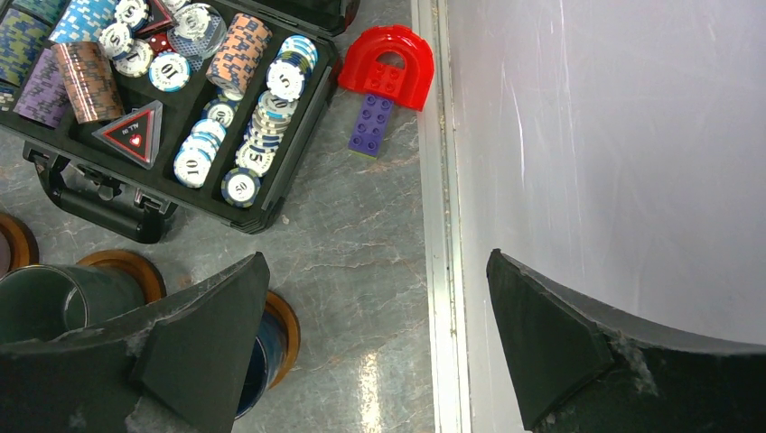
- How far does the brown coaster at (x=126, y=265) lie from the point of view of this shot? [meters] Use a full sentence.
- The camera is separated from the brown coaster at (x=126, y=265) by 0.405 m.
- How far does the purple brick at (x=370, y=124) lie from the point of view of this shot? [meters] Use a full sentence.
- The camera is separated from the purple brick at (x=370, y=124) by 0.415 m.
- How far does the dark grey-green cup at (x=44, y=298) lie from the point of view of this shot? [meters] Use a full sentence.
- The camera is separated from the dark grey-green cup at (x=44, y=298) by 0.363 m.
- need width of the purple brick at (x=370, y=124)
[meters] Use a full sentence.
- The span of the purple brick at (x=370, y=124) from edge to edge is 0.033 m.
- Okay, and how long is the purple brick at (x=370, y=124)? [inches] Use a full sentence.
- The span of the purple brick at (x=370, y=124) along its longest direction is 2.5 in.
